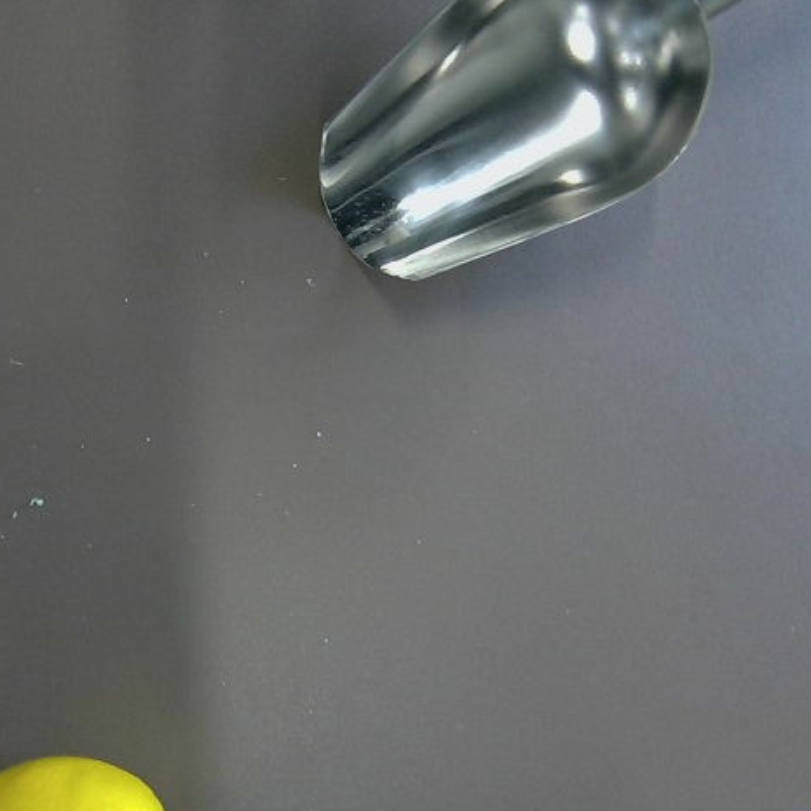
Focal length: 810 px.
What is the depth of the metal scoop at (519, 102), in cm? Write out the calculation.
Actual size ≈ 14.8 cm
Endpoints: (322, 180), (704, 29)
Apparent size = √((704 − 322)² + (180 − 29)²) = 411 px
Depth = focal length × actual size ÷ apparent size = 810 × 14.8 ÷ 411 = 29.2 cm
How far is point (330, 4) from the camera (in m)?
0.329
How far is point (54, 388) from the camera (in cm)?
33.3
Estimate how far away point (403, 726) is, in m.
0.344
